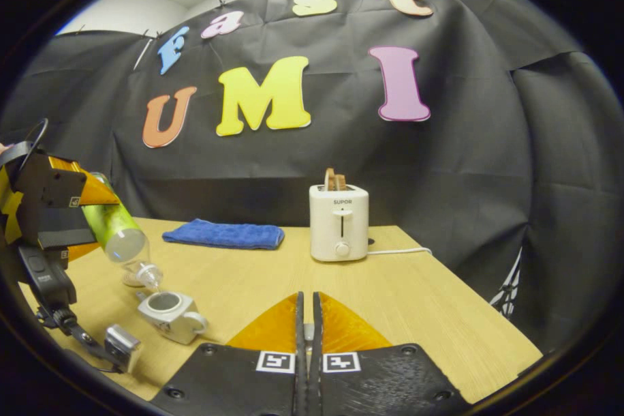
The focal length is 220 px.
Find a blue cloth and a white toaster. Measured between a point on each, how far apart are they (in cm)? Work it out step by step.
Blue cloth: at (208, 234), depth ≈ 55.5 cm
White toaster: at (338, 206), depth ≈ 42.0 cm
Gap in the image plane ≈ 35.9 cm
Depth gap = 55.5 - 42.0 = 13.5 cm
Distance = √(gap in the image plane² + depth gap²) = √(35.9² + 13.5²) = 38.4 cm
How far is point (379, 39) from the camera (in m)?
0.52
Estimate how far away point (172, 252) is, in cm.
45.0
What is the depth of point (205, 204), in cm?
73.0
